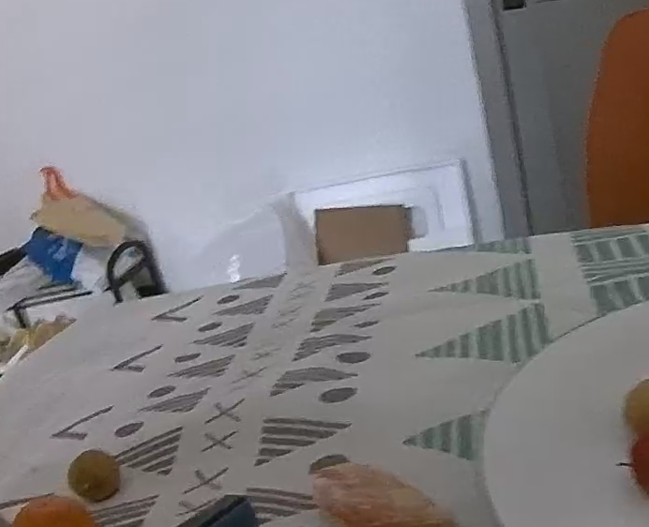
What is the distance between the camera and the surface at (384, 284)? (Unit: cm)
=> 49.8 centimeters
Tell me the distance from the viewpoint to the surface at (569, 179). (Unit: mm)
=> 1651 millimeters
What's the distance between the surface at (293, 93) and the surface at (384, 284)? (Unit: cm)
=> 136.9 centimeters
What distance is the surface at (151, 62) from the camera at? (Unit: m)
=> 1.858 meters
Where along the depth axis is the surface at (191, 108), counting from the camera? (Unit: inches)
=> 73.7 inches
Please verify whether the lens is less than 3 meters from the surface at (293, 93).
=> Yes
